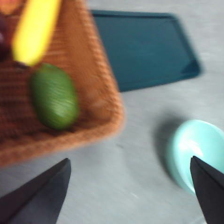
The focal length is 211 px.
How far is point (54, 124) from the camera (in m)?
0.258
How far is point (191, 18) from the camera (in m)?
0.541
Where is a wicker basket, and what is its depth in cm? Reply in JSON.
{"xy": [100, 89], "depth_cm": 29.5}
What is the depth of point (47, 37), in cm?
29.9
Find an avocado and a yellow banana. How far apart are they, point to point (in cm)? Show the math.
Avocado: pixel (54, 96), depth ~ 25.1 cm
Yellow banana: pixel (33, 29), depth ~ 28.0 cm
Difference in the image plane ~ 9.8 cm
Depth difference = 28.0 - 25.1 = 2.9 cm
Total distance = sqrt(difference in the image plane**2 + depth difference**2) = sqrt(9.8**2 + 2.9**2) = 10.2 cm
